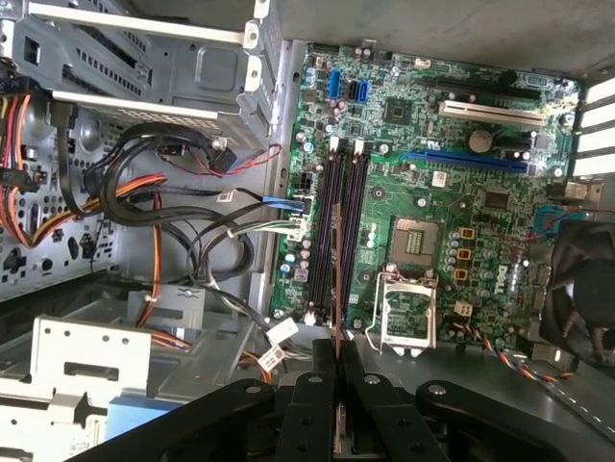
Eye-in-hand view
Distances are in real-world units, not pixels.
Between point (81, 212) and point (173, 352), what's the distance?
roughly 10.6 centimetres
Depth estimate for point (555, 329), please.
Depth: 27.7 centimetres.
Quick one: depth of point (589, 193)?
Somewhere near 30.8 centimetres.
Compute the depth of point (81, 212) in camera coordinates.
Looks like 23.0 centimetres.
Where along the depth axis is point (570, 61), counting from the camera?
The camera is 30.2 centimetres from point (570, 61).
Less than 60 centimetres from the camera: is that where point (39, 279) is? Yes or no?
yes
